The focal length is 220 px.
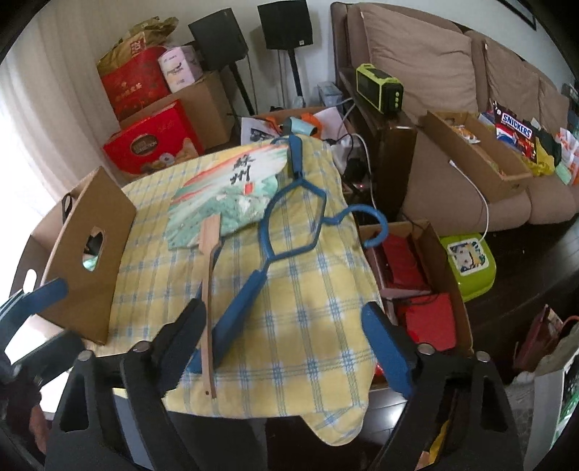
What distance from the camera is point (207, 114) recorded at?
649mm

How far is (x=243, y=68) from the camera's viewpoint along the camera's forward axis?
79.8cm

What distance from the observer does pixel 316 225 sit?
9.56 inches

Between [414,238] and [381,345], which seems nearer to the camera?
[381,345]

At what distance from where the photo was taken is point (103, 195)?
250mm

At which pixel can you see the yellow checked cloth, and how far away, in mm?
(308, 326), 183 mm

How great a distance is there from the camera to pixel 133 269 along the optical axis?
0.260 meters

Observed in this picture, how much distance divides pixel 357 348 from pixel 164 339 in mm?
149

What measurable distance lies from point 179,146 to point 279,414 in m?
0.760

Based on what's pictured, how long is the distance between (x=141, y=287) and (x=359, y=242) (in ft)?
0.901

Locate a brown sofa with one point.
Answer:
(422,66)

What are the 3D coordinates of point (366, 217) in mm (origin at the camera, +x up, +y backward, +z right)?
(62, -576, 223)

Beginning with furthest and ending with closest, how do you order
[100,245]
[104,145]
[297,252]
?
[104,145] → [100,245] → [297,252]

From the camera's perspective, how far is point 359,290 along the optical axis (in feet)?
0.643

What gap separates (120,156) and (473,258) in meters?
1.190

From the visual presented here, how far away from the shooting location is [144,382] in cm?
5.0

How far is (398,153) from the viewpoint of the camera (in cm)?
40.3

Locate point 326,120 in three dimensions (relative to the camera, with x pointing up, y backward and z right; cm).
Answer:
(41.1, -67.7, 14.4)

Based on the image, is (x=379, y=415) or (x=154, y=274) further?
(x=379, y=415)
